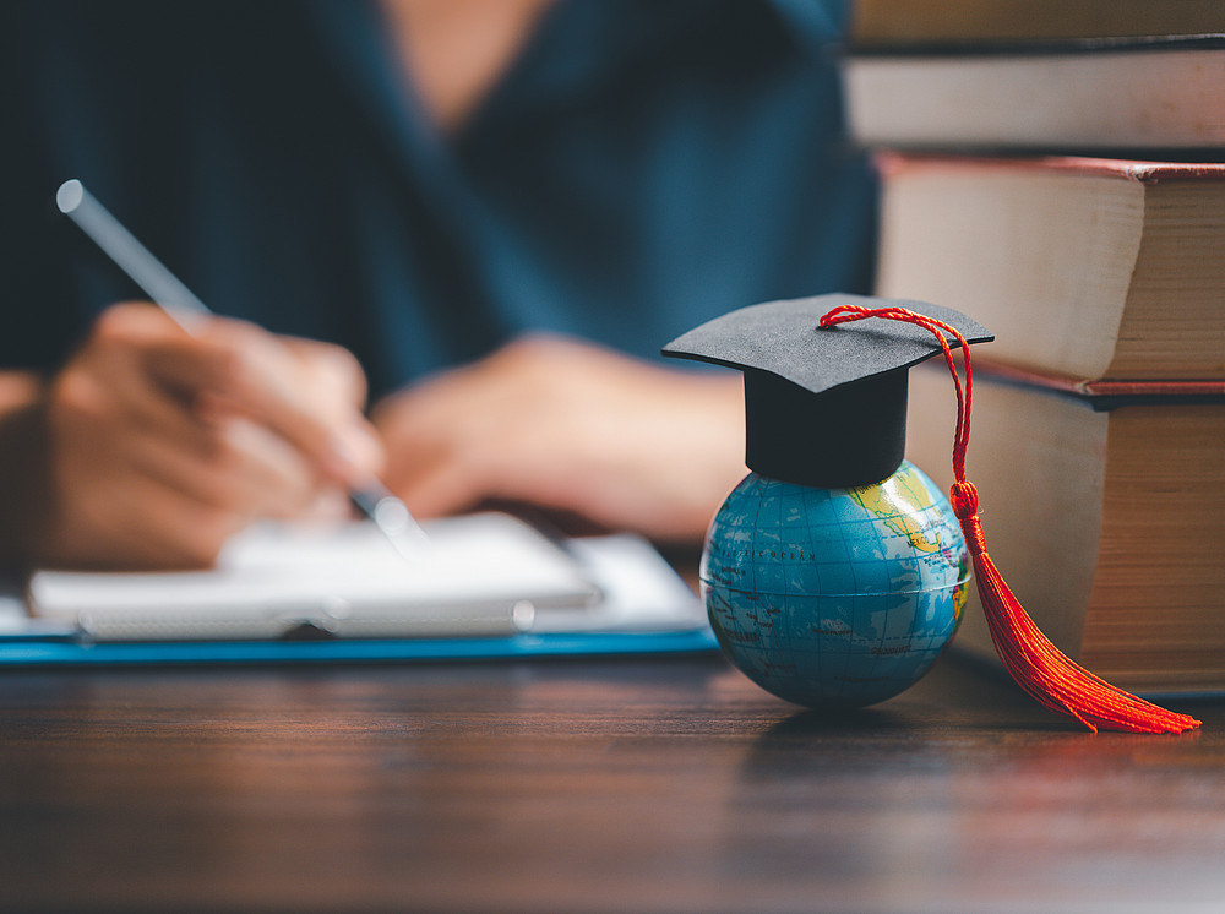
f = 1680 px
Is the separation between the silver pen @ <191, 322> and the camera under 40 centimetres? True or false?
False
Which one is more in the foreground, the small globe model @ <836, 585> or point <135, 480>? Reply in plain English.
I'd say the small globe model @ <836, 585>.
Please report the distance between the lens and point <996, 96>. No need to be exact. Reply in plain English.
Point <996, 96> sits about 40 centimetres away.
Which is nearest the camera out of the tassel cord @ <1000, 599> and point <205, 420>? Reply in plain English.
The tassel cord @ <1000, 599>.
From where this photo was taken, how far away is point <606, 474>? No need to be exact. Reply in plain English.
Maybe 67 centimetres.
Next, the distance between the small globe model @ <836, 585> and the tassel cord @ <1000, 599>. No need to be exact. Reply in plain English.
Straight line: 4 centimetres.
